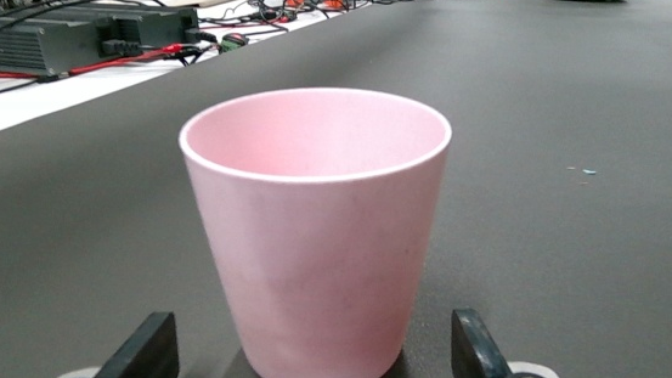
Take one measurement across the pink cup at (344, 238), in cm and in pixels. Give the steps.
Actual size ≈ 9.8 cm
Edges: (301, 88), (384, 372)
Size in pixels = √((384 - 301)² + (372 - 88)²) = 296 px
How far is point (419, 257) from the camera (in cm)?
13.3
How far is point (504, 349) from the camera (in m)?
0.165
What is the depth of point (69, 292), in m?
0.193
